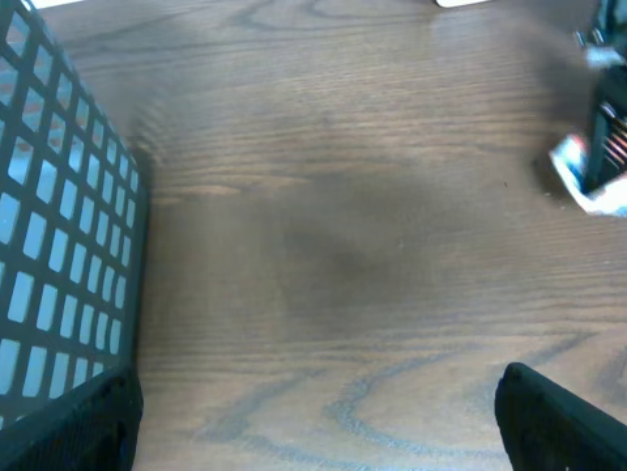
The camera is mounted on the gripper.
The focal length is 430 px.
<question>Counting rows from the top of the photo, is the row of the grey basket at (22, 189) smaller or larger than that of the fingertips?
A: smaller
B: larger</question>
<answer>A: smaller</answer>
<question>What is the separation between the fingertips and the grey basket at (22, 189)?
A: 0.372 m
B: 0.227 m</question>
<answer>B: 0.227 m</answer>
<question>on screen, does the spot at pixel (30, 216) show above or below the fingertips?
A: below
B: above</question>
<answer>B: above</answer>
